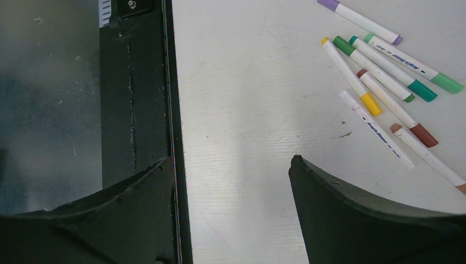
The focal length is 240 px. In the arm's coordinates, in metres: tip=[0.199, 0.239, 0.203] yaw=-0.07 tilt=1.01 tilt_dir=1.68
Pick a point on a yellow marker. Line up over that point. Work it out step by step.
Yellow marker: pixel (361, 91)
Where the gripper would land: (269, 160)
Error right in the image ~ 0.120 m
Error up in the image ~ 0.089 m
Image right, in the arm's axes = (cos(yaw), sin(yaw)) = (cos(-0.07), sin(-0.07)) = (0.998, -0.070)
Image up, in the arm's axes = (-sin(yaw), cos(yaw)) = (0.070, 0.998)
Move = error right * image right + error up * image up = 0.120 * (0.998, -0.070) + 0.089 * (0.070, 0.998) = (0.126, 0.080) m
Target = tip + move = (0.199, 0.239) + (0.126, 0.080) = (0.325, 0.319) m
Length of the move = sqrt(0.126**2 + 0.080**2) = 0.149 m
Lined up already (within 0.02 m)? 0.149 >= 0.02, so no
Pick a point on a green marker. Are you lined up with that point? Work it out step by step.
Green marker: pixel (439, 79)
Where the gripper would land: (269, 160)
Error right in the image ~ 0.203 m
Error up in the image ~ 0.096 m
Image right, in the arm's axes = (cos(yaw), sin(yaw)) = (cos(-0.07), sin(-0.07)) = (0.998, -0.070)
Image up, in the arm's axes = (-sin(yaw), cos(yaw)) = (0.070, 0.998)
Move = error right * image right + error up * image up = 0.203 * (0.998, -0.070) + 0.096 * (0.070, 0.998) = (0.209, 0.082) m
Target = tip + move = (0.199, 0.239) + (0.209, 0.082) = (0.408, 0.321) m
Length of the move = sqrt(0.209**2 + 0.082**2) = 0.225 m
Lined up (within 0.02 m)? 0.225 >= 0.02, so no
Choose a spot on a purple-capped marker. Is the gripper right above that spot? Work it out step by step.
Purple-capped marker: pixel (390, 37)
Where the gripper would land: (269, 160)
Error right in the image ~ 0.157 m
Error up in the image ~ 0.154 m
Image right, in the arm's axes = (cos(yaw), sin(yaw)) = (cos(-0.07), sin(-0.07)) = (0.998, -0.070)
Image up, in the arm's axes = (-sin(yaw), cos(yaw)) = (0.070, 0.998)
Move = error right * image right + error up * image up = 0.157 * (0.998, -0.070) + 0.154 * (0.070, 0.998) = (0.167, 0.143) m
Target = tip + move = (0.199, 0.239) + (0.167, 0.143) = (0.366, 0.382) m
Length of the move = sqrt(0.167**2 + 0.143**2) = 0.220 m
Lined up (within 0.02 m)? 0.220 >= 0.02, so no
